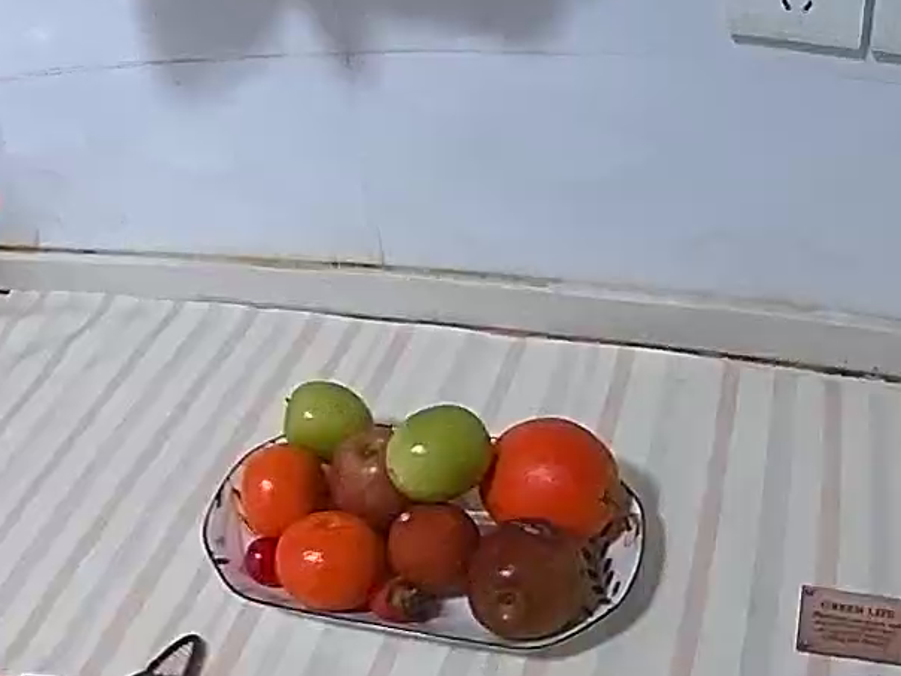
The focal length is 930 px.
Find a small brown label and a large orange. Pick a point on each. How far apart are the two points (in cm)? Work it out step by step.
Small brown label: at (839, 624), depth ~ 50.8 cm
Large orange: at (557, 475), depth ~ 51.9 cm
Difference in the image plane ~ 19.4 cm
Depth difference = 51.9 - 50.8 = 1.1 cm
Straight-line distance = sqrt(difference in the image plane**2 + depth difference**2) = sqrt(19.4**2 + 1.1**2) = 19.4 cm
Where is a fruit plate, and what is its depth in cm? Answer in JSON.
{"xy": [615, 557], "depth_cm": 54.3}
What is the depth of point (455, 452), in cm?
51.7
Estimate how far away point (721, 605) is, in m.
0.531
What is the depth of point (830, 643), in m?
0.500
